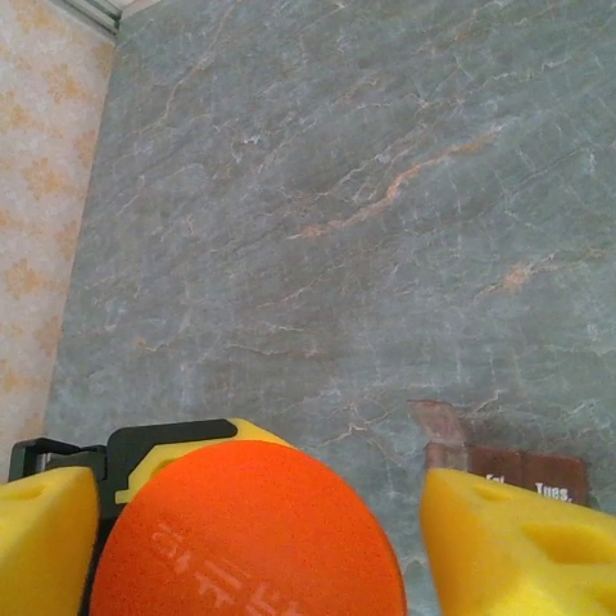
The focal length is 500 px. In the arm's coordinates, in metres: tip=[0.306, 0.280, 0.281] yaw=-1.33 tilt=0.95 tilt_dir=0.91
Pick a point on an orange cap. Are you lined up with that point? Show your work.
Orange cap: at (245, 526)
Where the gripper would land, going straight down: (260, 492)
Gap right in the picture ≈ 0.004 m
Gap up in the picture ≈ -0.004 m
Picture right, in the arm's axes = (cos(yaw), sin(yaw)) = (cos(-1.33), sin(-1.33)) = (0.238, -0.971)
Picture up, in the arm's axes = (-sin(yaw), cos(yaw)) = (0.971, 0.238)
Move = gap right × picture right + gap up × picture up = 0.004 × (0.238, -0.971) + (-0.004) × (0.971, 0.238) = (-0.003, -0.005) m
Target = tip + move = (0.306, 0.280) + (-0.003, -0.005) = (0.303, 0.275) m
Distance to move = √((-0.003)² + (-0.005)²) = 0.006 m
Lined up (within 0.02 m)? 0.006 < 0.02, so yes
